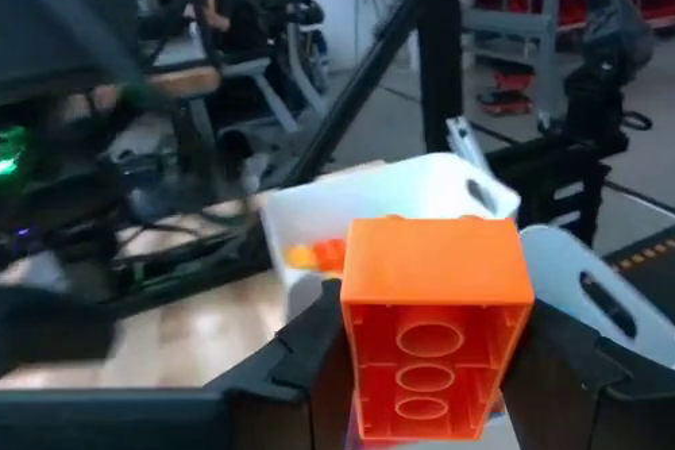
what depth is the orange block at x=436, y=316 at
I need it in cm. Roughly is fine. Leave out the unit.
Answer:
8
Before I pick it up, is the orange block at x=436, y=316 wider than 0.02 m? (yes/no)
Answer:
Yes
